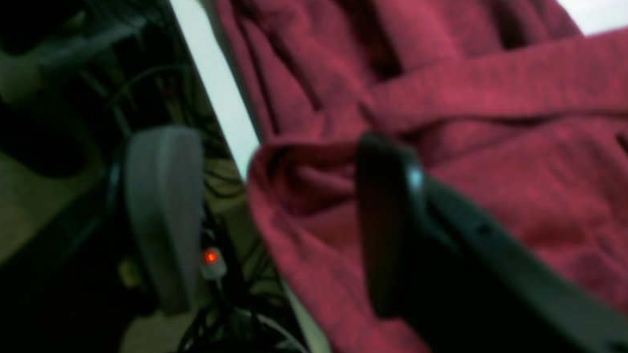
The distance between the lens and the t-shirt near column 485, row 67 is 202 millimeters.
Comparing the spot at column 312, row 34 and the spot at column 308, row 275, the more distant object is the spot at column 312, row 34.
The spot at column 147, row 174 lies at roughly 82 millimeters from the camera.
